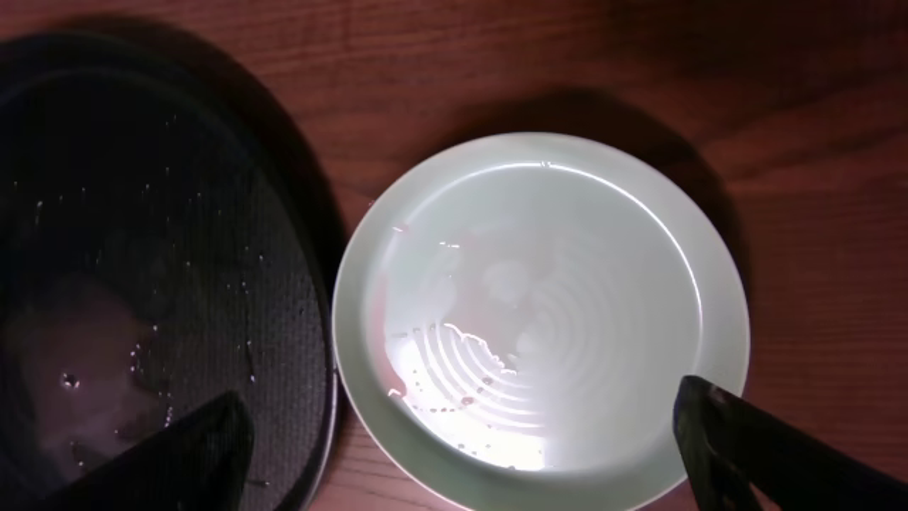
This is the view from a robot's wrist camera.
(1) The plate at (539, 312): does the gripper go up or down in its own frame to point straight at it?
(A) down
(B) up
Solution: A
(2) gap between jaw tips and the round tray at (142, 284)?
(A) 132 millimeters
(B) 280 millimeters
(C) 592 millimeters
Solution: B
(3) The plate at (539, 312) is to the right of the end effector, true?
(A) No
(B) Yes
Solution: B
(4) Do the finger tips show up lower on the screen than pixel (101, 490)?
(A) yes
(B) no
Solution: B
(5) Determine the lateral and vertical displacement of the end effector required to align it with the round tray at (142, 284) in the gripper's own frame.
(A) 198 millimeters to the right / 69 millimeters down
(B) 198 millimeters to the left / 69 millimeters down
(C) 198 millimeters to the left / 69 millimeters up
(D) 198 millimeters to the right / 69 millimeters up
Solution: B
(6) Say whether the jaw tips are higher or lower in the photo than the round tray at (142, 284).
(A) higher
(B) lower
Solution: B
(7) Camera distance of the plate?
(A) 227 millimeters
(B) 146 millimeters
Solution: A
